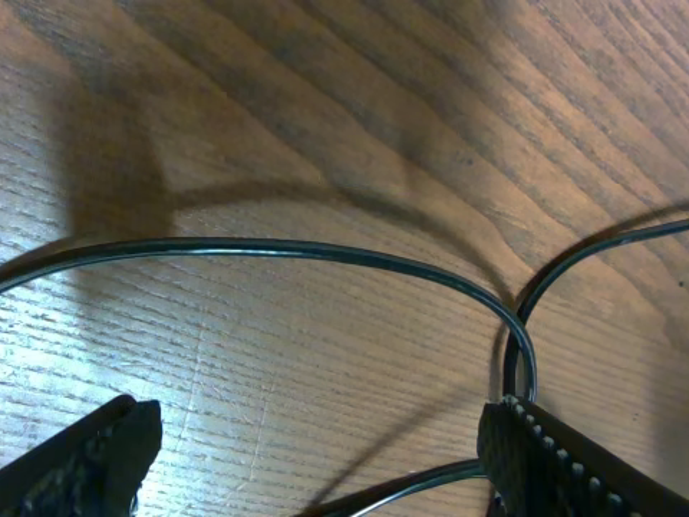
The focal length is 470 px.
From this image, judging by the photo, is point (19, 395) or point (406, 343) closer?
point (19, 395)

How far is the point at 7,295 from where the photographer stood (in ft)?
0.367

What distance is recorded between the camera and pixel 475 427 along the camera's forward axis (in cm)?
18.4

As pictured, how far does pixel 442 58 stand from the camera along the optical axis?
0.455 ft

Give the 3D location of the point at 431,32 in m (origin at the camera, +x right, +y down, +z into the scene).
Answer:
(0.025, -0.065, 0.135)

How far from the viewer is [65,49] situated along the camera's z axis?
10.3 cm

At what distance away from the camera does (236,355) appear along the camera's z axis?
0.456 ft

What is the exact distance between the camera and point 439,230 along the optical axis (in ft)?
0.505

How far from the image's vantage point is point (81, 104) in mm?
107

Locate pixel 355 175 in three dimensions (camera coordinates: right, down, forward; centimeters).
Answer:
(0.3, -2.4, 13.8)

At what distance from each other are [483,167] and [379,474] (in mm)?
116

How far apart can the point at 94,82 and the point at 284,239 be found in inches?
2.44

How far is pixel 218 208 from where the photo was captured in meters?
0.126

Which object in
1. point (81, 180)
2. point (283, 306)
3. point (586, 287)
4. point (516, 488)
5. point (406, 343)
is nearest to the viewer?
point (516, 488)

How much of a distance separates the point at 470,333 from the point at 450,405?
0.096 feet

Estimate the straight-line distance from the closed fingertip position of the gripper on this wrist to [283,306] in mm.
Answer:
51

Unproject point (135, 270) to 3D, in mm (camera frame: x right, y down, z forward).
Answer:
(-56, 3, 122)

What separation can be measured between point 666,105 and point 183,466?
211mm

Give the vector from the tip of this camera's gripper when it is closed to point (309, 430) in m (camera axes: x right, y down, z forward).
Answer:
(-0.006, 0.024, 0.061)

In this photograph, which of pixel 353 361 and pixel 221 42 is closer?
pixel 221 42

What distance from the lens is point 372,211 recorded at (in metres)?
0.143

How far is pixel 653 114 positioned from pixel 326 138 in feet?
0.420

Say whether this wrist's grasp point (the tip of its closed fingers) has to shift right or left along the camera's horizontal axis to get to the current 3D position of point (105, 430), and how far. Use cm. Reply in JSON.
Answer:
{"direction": "left", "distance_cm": 3.6}

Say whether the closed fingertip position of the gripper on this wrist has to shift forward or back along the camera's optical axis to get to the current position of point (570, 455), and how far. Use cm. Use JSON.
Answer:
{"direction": "back", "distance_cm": 2.3}

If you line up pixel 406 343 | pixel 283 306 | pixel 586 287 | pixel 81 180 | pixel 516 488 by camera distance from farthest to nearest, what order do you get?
pixel 586 287 → pixel 406 343 → pixel 283 306 → pixel 81 180 → pixel 516 488

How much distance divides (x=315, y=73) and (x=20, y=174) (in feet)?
0.255

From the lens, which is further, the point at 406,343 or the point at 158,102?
the point at 406,343
